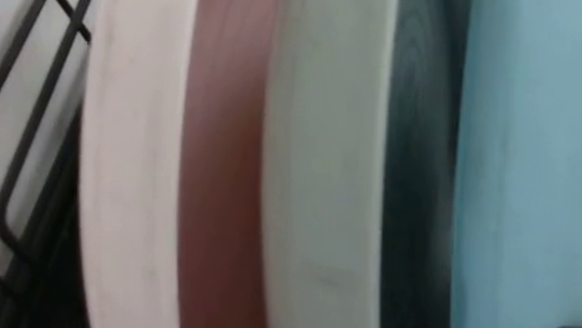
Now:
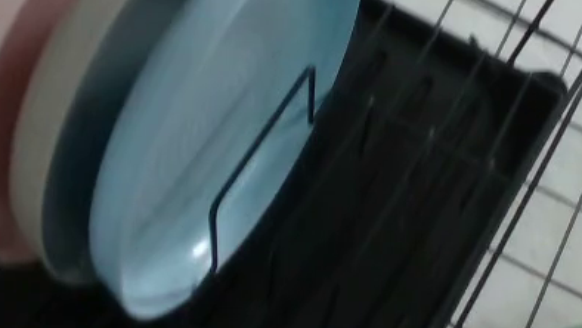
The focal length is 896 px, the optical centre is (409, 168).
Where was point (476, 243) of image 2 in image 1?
out of view
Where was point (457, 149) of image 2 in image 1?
out of view
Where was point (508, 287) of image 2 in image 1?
out of view
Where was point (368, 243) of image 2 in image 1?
out of view
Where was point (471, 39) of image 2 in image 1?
out of view
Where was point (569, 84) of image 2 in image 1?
out of view
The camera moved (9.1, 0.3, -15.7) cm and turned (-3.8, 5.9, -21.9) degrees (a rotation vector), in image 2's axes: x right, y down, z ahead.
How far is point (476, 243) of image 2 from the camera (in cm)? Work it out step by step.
Match in image 1: out of view, so can't triangulate
Depth by eye ≈ 47.4 cm
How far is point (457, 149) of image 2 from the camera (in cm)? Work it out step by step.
Match in image 1: out of view, so can't triangulate
Depth by eye ≈ 49.4 cm
